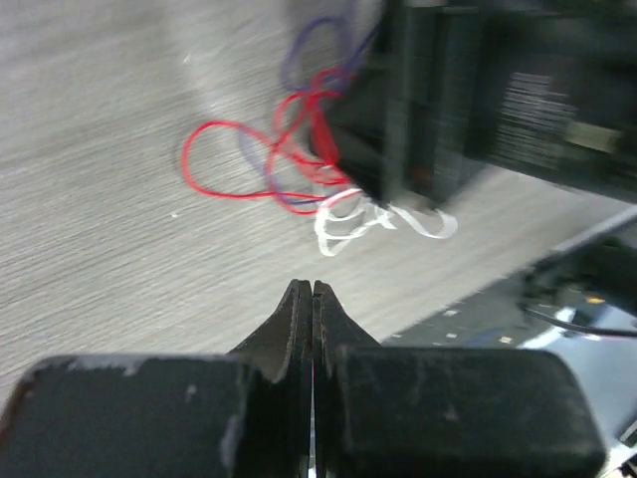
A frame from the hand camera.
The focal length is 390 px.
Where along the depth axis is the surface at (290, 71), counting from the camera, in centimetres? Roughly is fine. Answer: 22 cm
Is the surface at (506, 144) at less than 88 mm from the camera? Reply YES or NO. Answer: NO
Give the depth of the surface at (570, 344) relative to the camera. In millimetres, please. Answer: 475 mm
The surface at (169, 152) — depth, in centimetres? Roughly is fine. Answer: 21 cm
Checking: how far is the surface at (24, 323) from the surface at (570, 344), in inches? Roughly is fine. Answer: 22 in
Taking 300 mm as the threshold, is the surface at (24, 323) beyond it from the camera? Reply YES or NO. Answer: NO
